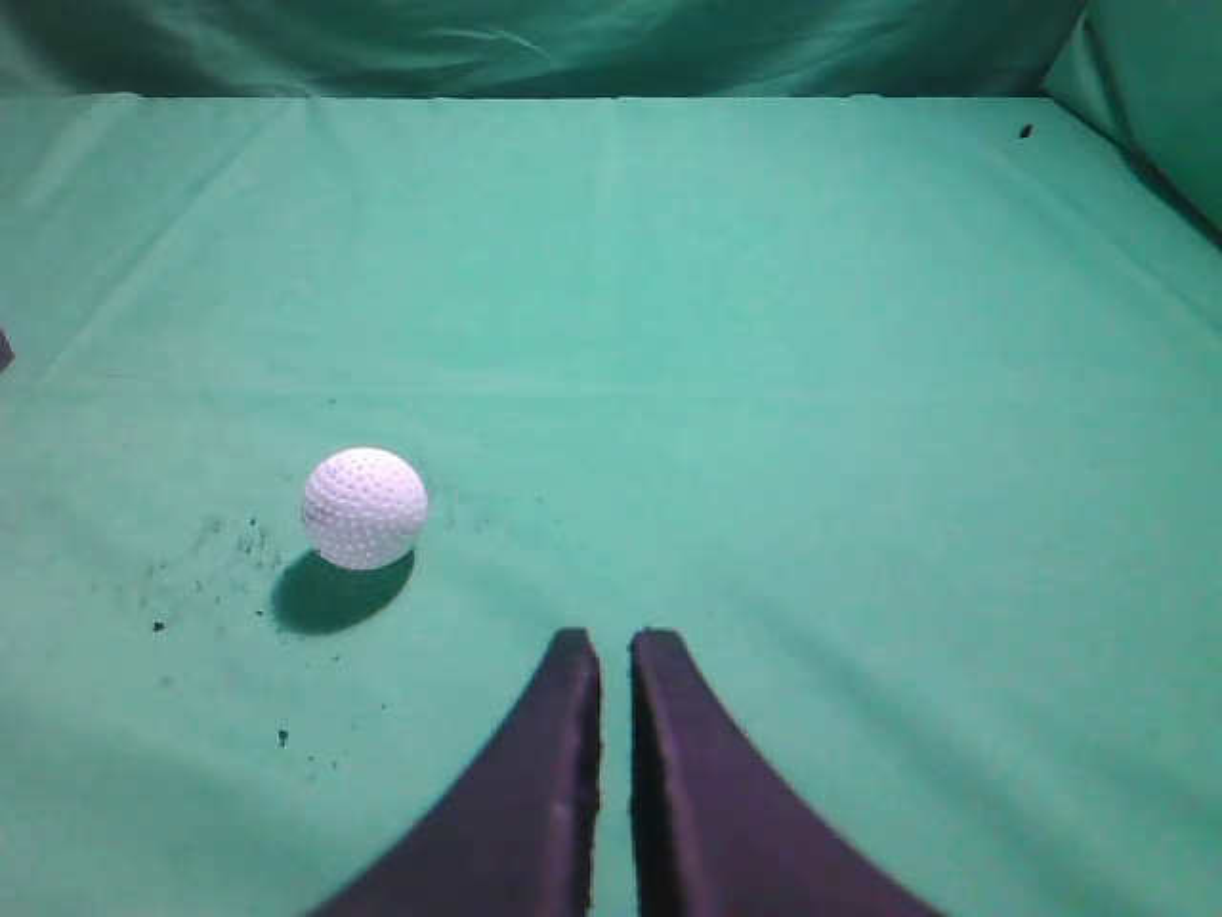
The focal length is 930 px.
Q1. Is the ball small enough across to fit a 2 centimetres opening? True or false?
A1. false

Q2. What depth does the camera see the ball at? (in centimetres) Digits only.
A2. 29

